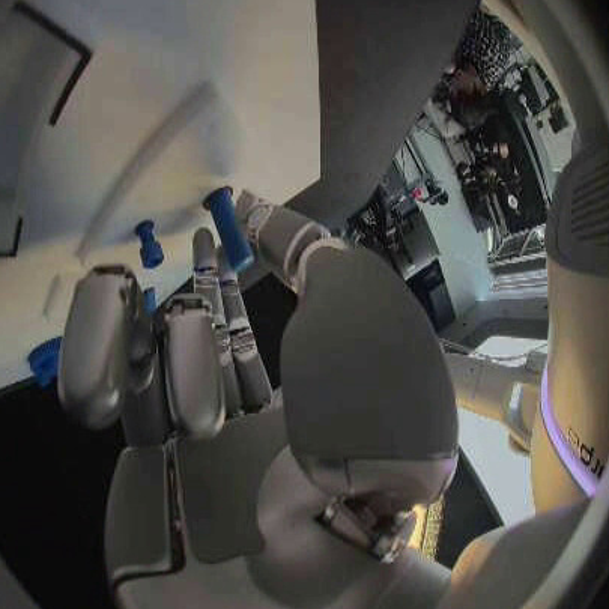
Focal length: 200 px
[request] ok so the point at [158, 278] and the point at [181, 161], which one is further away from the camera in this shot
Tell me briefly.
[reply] the point at [158, 278]
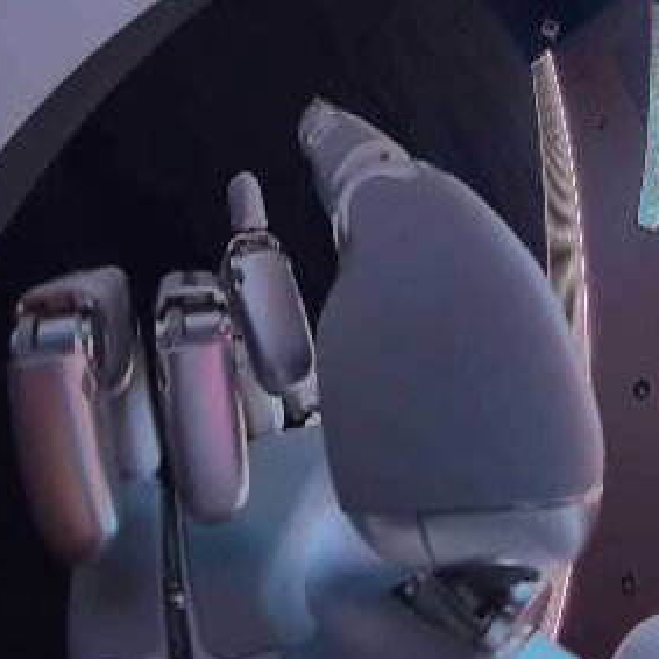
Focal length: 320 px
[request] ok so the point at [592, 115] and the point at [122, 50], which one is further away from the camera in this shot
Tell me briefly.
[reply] the point at [592, 115]
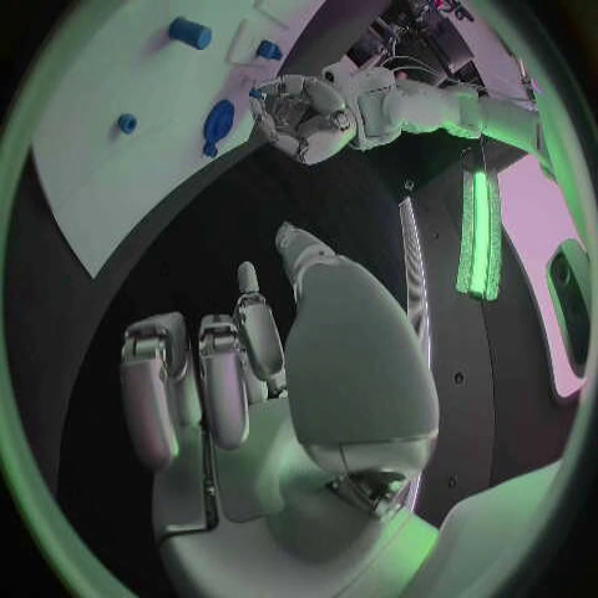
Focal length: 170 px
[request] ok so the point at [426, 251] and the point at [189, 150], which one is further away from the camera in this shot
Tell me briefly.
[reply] the point at [426, 251]
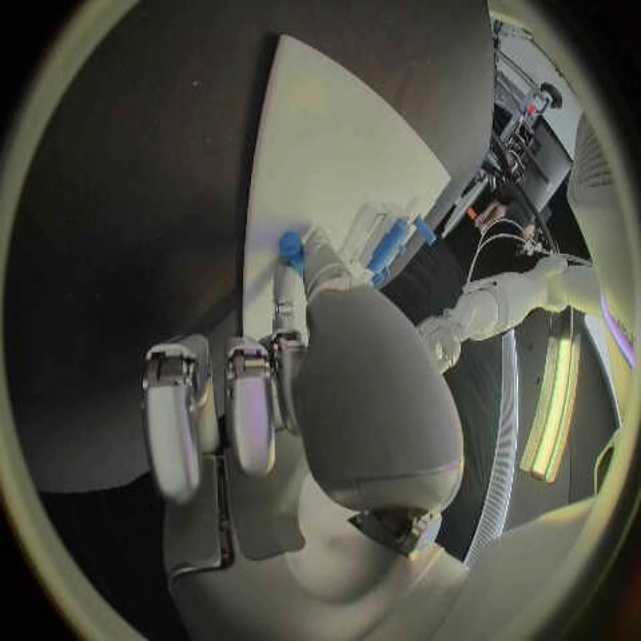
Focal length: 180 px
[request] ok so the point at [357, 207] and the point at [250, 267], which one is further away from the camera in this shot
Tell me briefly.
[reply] the point at [357, 207]
